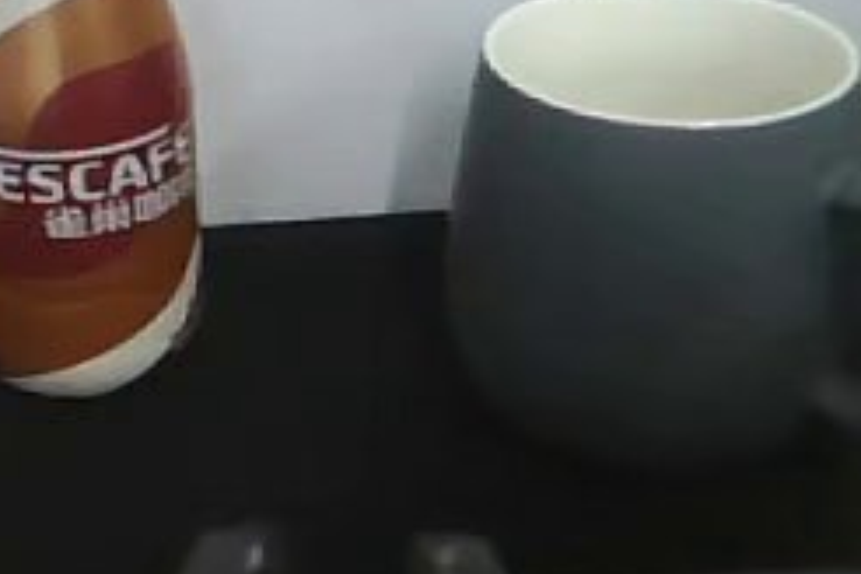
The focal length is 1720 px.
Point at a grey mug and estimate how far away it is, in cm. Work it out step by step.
Pixel: (670, 187)
Edge pixels: (458, 181), (849, 259)
Apparent size = sqrt((849 - 458)^2 + (259 - 181)^2) = 399 px
Real size: about 8.1 cm
Distance from the camera = focal length * real size / apparent size = 1720 * 8.1 / 399 = 34.9 cm
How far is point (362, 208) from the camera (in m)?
0.469
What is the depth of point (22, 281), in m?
0.384
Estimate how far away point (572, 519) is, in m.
0.347
